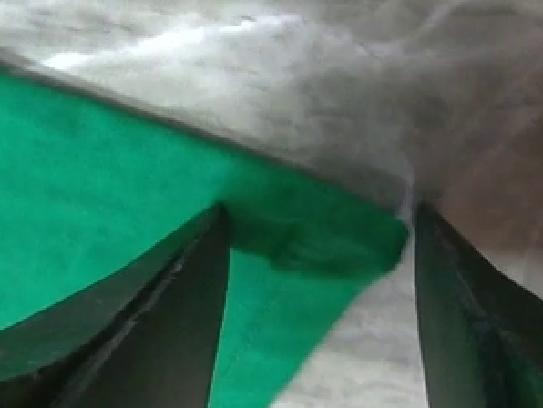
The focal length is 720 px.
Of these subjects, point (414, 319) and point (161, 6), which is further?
point (414, 319)

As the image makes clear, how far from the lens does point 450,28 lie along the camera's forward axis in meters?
0.119

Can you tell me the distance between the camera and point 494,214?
14.5 centimetres

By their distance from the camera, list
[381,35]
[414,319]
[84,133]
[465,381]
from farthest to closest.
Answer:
[414,319]
[84,133]
[381,35]
[465,381]

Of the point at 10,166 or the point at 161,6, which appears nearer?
the point at 161,6

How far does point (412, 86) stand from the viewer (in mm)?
128

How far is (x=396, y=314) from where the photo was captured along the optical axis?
0.168 m

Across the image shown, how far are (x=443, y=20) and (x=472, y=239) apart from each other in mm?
52

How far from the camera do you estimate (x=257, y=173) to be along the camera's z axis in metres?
0.145

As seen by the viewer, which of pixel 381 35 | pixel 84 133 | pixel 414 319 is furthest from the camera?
pixel 414 319

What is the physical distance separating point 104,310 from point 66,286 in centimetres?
8.2

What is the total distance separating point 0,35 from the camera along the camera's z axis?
13.3cm

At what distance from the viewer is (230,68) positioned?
0.429 feet

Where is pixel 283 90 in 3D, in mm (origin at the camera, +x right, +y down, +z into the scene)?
(2, -21, 132)

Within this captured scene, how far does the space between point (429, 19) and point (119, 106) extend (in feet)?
0.201

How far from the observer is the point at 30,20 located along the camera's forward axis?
0.427 feet

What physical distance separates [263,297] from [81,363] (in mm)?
90

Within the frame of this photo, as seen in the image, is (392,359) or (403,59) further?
(392,359)

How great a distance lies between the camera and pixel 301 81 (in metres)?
0.130

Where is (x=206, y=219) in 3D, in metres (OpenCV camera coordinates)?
(-0.012, 0.003, 0.141)

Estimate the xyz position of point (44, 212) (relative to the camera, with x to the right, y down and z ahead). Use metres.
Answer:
(-0.048, 0.001, 0.160)

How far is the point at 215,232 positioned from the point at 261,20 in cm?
4.2

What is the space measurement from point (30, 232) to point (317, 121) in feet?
0.234
